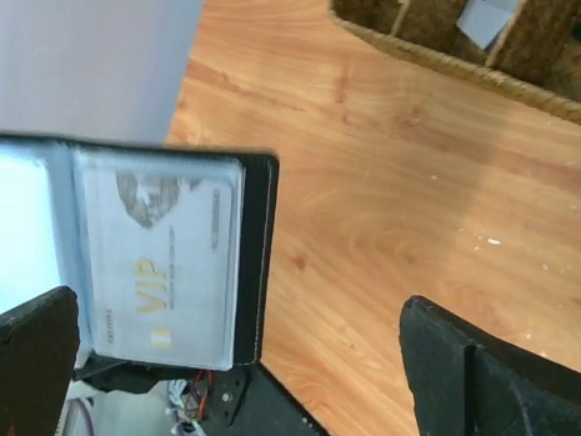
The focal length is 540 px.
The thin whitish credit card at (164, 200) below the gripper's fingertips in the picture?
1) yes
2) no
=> 2
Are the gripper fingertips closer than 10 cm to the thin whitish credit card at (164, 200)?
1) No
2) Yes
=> 2
